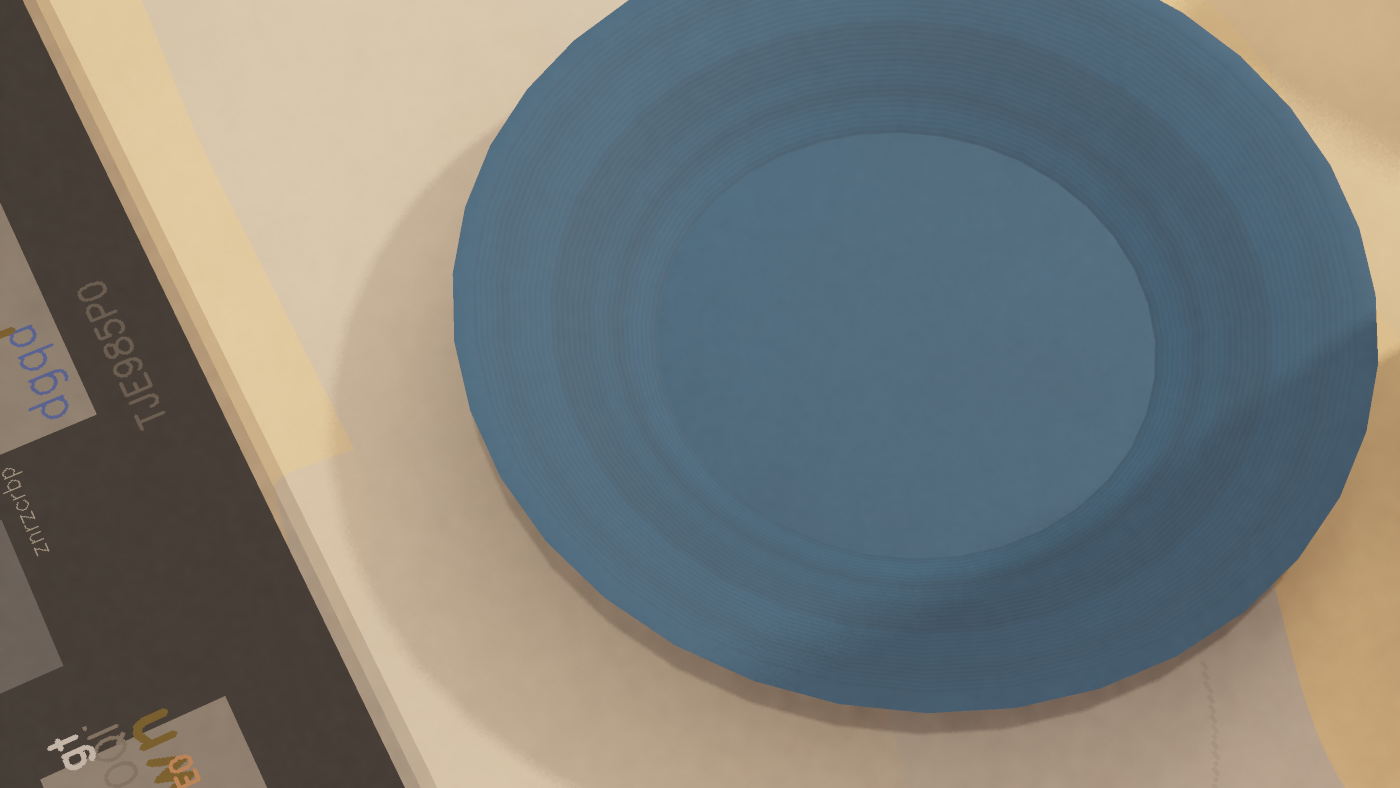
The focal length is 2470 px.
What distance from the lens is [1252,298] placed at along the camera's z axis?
38.8 cm

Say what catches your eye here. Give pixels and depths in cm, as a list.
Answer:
- plate (916,337): 39.3 cm

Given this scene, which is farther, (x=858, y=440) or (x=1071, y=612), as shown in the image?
(x=858, y=440)

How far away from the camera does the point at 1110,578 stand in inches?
14.28

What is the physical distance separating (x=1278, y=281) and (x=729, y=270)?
0.09 metres

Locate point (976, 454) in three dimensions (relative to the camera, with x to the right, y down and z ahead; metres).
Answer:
(0.043, 0.009, 0.382)

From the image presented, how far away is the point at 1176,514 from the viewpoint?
0.37 metres

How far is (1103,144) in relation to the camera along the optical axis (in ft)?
1.33

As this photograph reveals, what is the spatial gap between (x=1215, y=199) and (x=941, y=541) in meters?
0.07

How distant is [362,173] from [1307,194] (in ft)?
0.51

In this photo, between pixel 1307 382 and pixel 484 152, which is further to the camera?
pixel 484 152

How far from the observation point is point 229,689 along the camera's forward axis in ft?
3.73

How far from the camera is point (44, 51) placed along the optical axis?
4.325 ft

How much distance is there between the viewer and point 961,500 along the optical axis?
37.8 cm

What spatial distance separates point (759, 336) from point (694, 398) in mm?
15

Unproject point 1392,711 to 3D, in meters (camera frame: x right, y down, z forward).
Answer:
(0.103, 0.047, 0.366)

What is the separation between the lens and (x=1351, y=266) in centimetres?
38.3

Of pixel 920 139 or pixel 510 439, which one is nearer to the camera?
pixel 510 439
